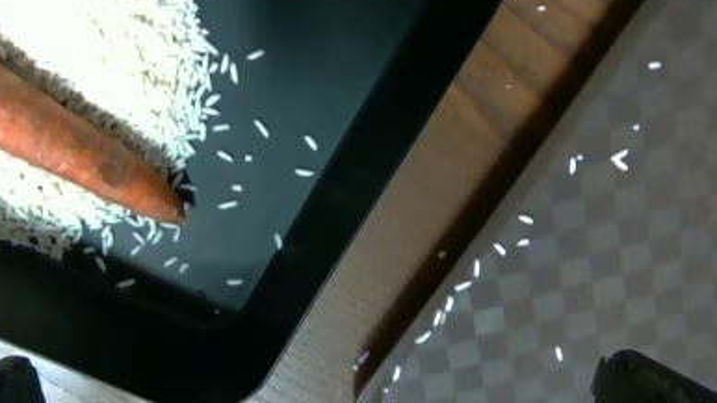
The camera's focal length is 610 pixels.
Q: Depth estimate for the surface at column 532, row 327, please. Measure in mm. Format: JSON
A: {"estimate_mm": 255}
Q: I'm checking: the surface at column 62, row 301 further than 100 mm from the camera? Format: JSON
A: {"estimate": true}
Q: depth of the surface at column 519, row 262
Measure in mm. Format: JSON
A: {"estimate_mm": 243}
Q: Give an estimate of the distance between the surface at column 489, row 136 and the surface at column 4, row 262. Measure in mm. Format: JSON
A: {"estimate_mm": 182}
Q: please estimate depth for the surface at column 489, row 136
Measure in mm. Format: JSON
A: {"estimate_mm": 228}
